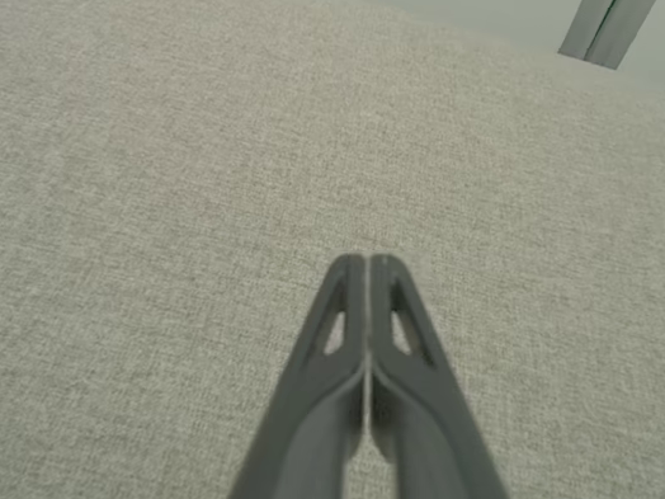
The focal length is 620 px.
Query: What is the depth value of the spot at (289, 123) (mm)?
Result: 269 mm
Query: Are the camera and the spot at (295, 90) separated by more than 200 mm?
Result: yes
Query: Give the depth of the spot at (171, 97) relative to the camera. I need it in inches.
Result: 10.6 in
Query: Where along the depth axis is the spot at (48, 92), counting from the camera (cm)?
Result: 25.6 cm
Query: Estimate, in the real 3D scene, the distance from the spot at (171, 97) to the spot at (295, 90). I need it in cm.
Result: 5.7 cm
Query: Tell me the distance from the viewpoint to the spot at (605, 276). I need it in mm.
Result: 238 mm
